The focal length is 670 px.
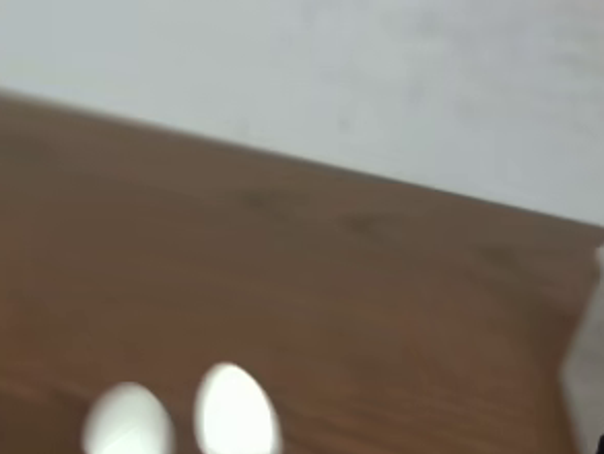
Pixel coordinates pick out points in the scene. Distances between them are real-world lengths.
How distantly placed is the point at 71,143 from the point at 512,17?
14.95 inches

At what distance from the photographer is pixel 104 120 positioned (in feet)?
1.971

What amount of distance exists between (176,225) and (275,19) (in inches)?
8.17

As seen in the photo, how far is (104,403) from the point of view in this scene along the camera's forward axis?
321 mm

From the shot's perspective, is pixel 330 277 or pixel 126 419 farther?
pixel 330 277

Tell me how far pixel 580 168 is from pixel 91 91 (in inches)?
17.78

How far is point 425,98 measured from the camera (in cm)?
59.4

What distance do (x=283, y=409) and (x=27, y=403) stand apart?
0.413ft

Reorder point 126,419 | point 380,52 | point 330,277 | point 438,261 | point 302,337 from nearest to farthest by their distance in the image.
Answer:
point 126,419 → point 302,337 → point 330,277 → point 438,261 → point 380,52

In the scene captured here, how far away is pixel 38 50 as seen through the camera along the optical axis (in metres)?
0.589

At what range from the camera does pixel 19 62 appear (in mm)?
595

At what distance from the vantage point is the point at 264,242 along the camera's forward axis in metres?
0.485

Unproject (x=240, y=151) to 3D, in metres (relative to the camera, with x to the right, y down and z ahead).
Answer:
(-0.057, -0.068, 0.608)

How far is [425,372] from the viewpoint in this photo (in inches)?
15.71

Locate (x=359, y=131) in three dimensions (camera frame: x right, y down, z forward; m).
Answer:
(0.052, -0.087, 0.612)

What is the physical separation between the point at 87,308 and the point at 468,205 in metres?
0.372

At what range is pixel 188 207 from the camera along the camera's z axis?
19.79 inches

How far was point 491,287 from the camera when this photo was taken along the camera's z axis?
1.648 feet

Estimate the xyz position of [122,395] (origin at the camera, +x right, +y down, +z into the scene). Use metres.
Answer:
(-0.089, 0.083, 0.328)

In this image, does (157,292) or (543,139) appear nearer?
(157,292)

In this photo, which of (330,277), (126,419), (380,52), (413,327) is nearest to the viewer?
(126,419)

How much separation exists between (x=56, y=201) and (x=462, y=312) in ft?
0.966

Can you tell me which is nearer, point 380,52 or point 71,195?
point 71,195
